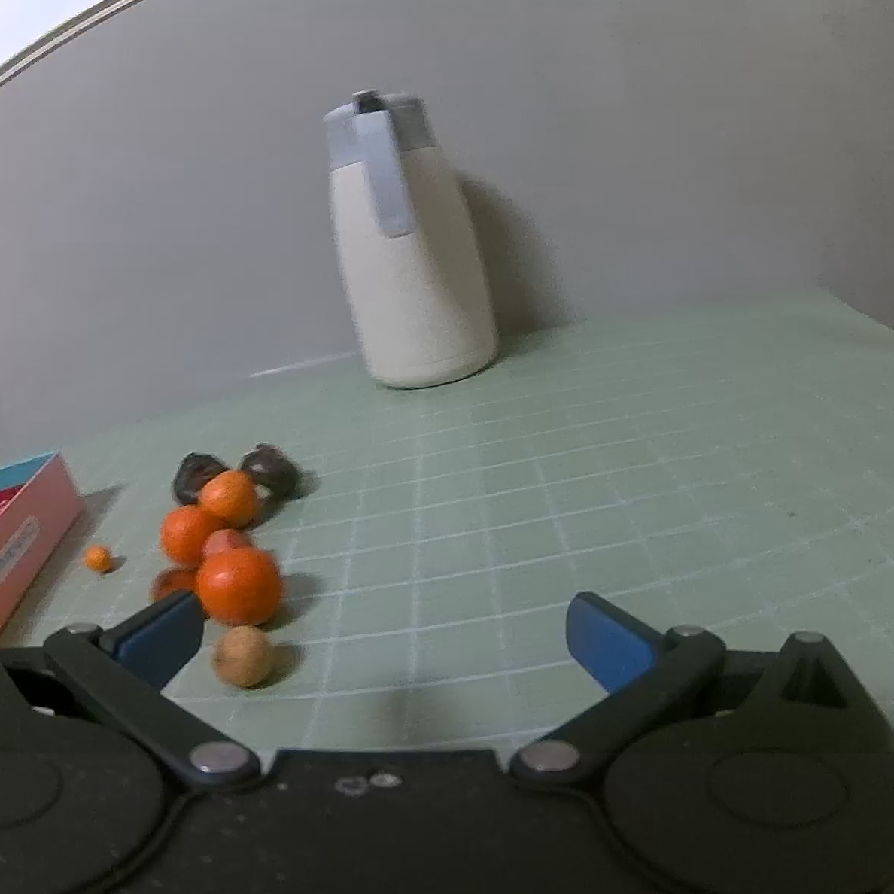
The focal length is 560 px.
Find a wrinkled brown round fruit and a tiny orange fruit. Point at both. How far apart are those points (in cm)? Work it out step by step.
Wrinkled brown round fruit: pixel (243, 657), depth ≈ 21.5 cm
Tiny orange fruit: pixel (231, 494), depth ≈ 33.8 cm
Difference in the image plane ≈ 7.1 cm
Depth difference = 33.8 - 21.5 = 12.3 cm
Distance = √(difference in the image plane² + depth difference²) = √(7.1² + 12.3²) = 14.2 cm
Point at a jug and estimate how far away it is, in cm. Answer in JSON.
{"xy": [415, 280], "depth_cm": 45.2}
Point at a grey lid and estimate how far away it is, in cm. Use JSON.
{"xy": [410, 127], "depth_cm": 41.3}
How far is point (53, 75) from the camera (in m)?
0.49
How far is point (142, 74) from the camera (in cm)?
49.6
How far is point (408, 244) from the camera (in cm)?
43.7
